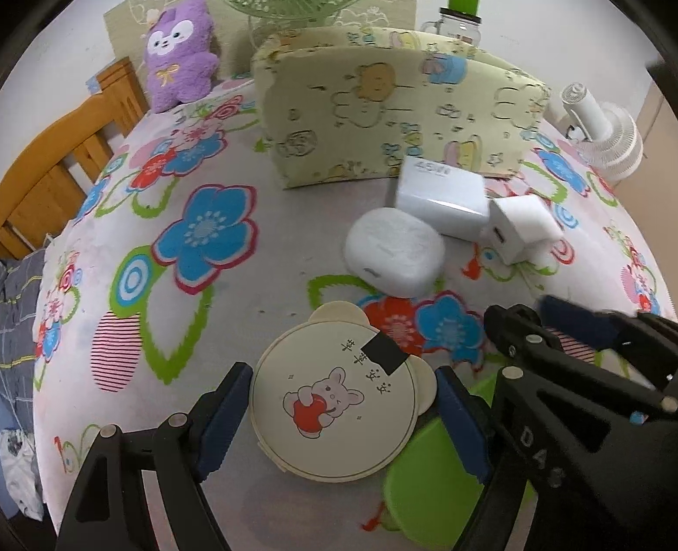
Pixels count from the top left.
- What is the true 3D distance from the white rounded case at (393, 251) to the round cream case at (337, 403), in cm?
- Close to 7.6 cm.
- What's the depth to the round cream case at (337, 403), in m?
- 0.101 m from the camera.
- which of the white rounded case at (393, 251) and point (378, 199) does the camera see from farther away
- Point (378, 199) is further away.
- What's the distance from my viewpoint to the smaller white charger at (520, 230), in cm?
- That's 13.0 cm.
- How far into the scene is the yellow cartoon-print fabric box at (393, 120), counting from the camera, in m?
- The depth is 0.137 m.
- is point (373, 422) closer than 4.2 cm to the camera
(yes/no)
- no
